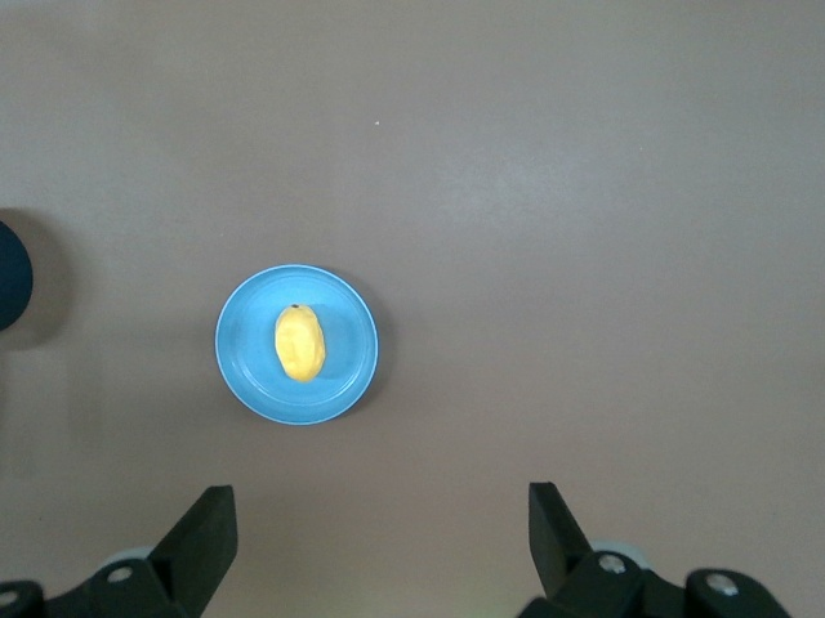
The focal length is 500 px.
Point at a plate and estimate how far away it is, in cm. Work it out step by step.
Pixel: (255, 379)
Edge pixels: (215, 344), (377, 344)
Apparent size = 377 - 215 = 162 px
True size: about 19.6 cm
Distance = focal length * true size / apparent size = 500 * 19.6 / 162 = 60.5 cm
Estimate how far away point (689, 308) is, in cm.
60.7
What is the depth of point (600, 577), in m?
0.100
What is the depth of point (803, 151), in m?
0.579
